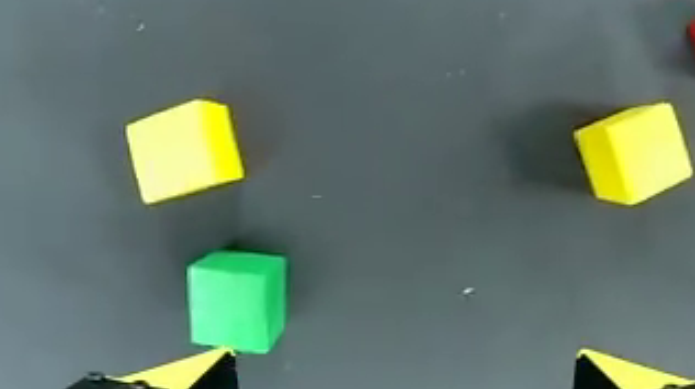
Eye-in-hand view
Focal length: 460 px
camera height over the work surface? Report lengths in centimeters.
17.8
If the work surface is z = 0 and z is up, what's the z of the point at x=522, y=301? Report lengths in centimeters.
0.0
